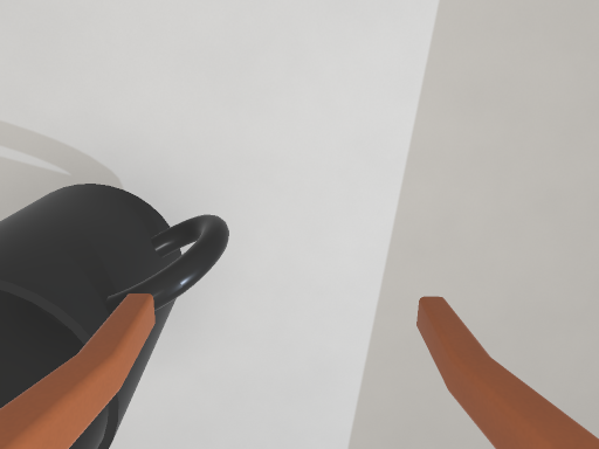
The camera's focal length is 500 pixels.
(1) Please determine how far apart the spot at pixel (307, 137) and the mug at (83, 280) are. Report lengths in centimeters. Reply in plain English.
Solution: A string stretched from the spot at pixel (307, 137) to the mug at (83, 280) would measure 11.4 centimeters.
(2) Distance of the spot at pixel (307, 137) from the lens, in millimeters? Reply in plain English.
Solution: Seen from the camera, the spot at pixel (307, 137) lies at a depth of 224 millimeters.
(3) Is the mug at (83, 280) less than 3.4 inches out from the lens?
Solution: No
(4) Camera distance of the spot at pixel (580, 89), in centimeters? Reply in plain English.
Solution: The spot at pixel (580, 89) appears at a camera distance of 22.1 centimeters.
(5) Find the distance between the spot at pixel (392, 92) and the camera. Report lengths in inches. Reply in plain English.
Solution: The distance between the lens and the spot at pixel (392, 92) is 8.6 inches.
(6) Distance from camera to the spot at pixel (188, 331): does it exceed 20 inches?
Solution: No
